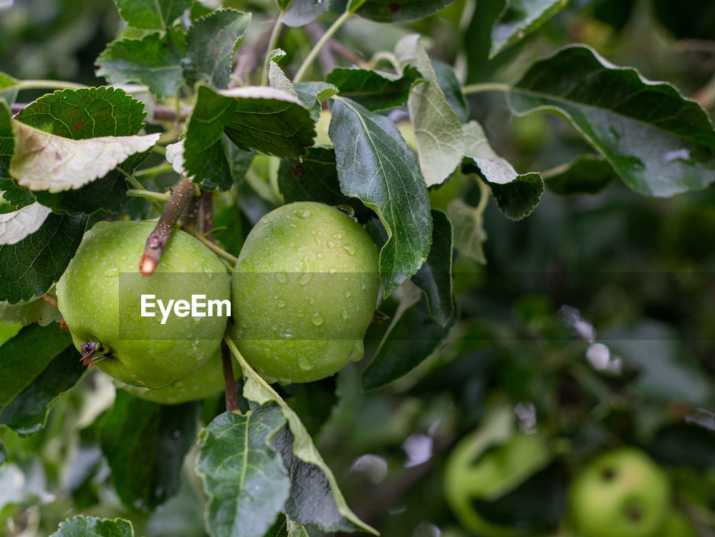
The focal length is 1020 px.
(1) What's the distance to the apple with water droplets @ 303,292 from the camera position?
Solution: 35.8 cm
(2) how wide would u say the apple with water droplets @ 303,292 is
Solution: 5.2 cm
